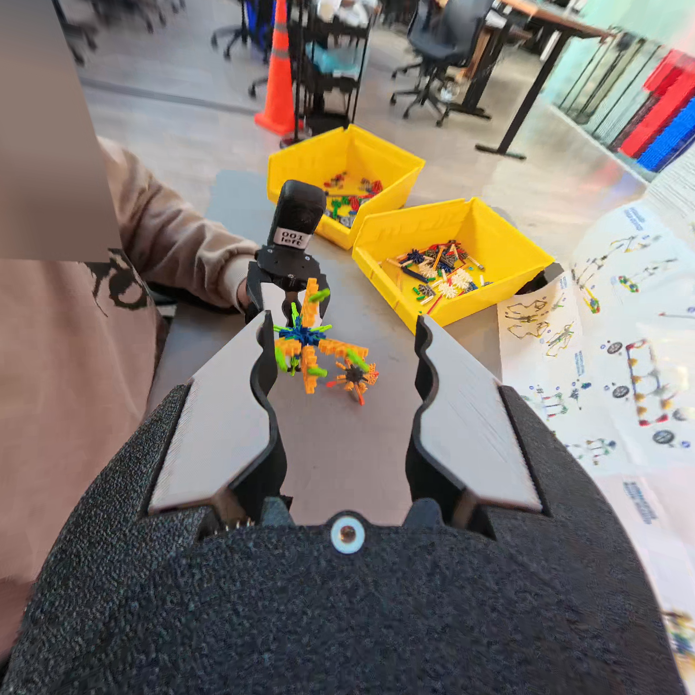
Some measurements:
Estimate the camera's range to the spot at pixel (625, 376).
Close to 35.2 cm.

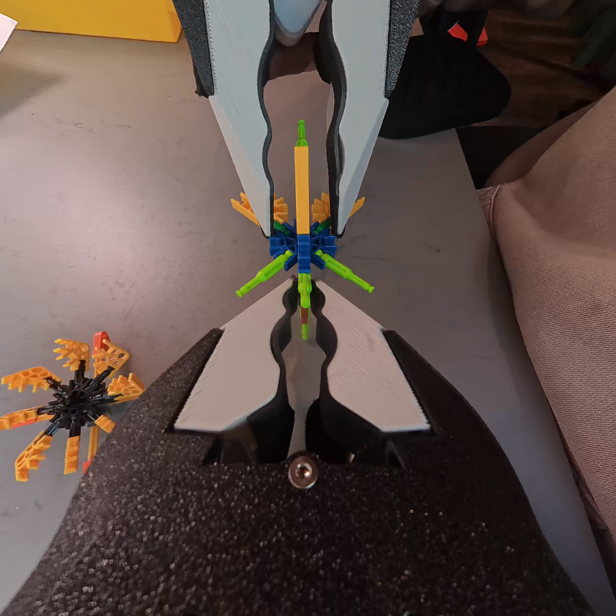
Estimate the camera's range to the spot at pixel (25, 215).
Close to 19.1 cm.

